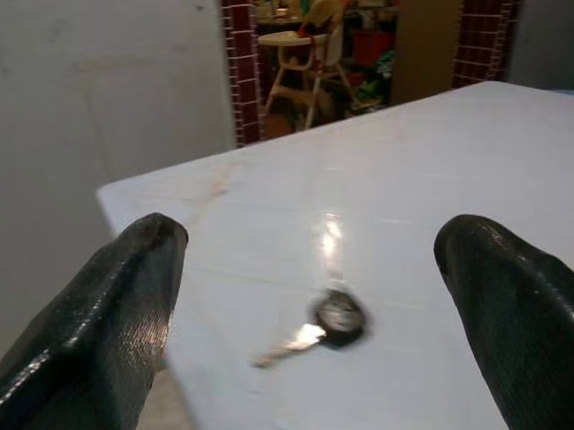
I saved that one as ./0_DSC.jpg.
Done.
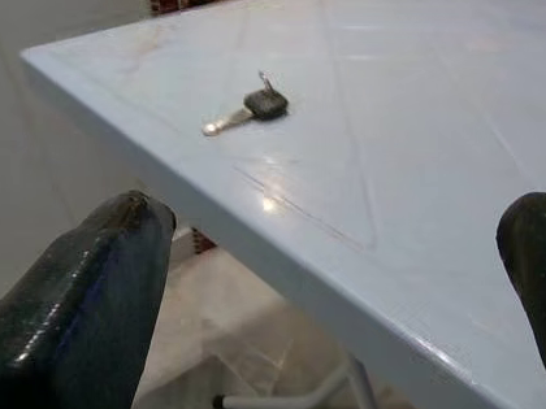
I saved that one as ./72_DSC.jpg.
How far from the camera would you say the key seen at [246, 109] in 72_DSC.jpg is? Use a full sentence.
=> The camera's distance to the key seen at [246, 109] in 72_DSC.jpg comes out to 46.6 centimeters.
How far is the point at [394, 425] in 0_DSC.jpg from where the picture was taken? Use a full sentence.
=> The distance between the lens and the point at [394, 425] in 0_DSC.jpg is 22.0 centimeters.
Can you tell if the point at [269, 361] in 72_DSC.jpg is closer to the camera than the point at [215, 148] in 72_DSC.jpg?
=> No.
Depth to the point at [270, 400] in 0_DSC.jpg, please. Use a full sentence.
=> From where the picture was taken, the point at [270, 400] in 0_DSC.jpg is about 23.8 centimeters away.
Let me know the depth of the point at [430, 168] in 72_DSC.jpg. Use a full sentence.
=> Judging by eye, the point at [430, 168] in 72_DSC.jpg is 37.6 centimeters from the camera.
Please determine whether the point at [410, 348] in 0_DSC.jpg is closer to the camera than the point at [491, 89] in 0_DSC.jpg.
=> Yes.
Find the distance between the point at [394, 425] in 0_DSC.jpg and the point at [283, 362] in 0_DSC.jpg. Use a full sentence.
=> The point at [394, 425] in 0_DSC.jpg and the point at [283, 362] in 0_DSC.jpg sit about 7.6 centimeters from each other.
